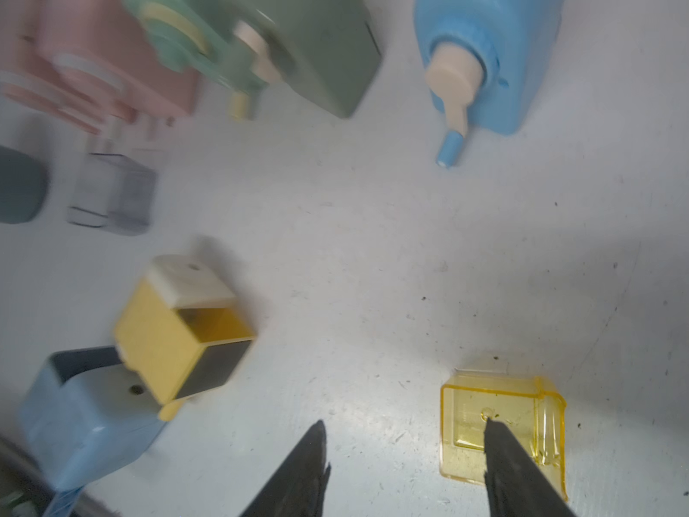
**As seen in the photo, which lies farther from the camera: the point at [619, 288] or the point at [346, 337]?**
point at [346, 337]

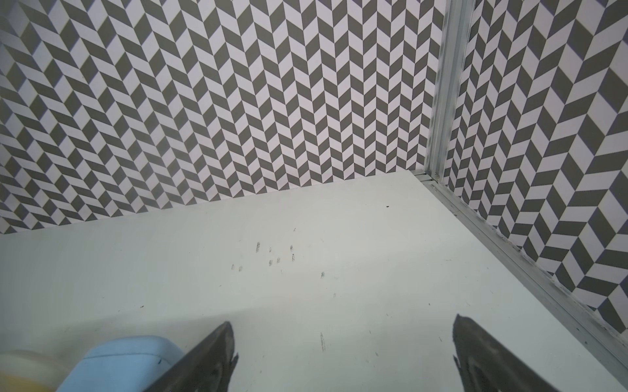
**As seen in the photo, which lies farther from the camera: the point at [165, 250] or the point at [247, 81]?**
point at [247, 81]

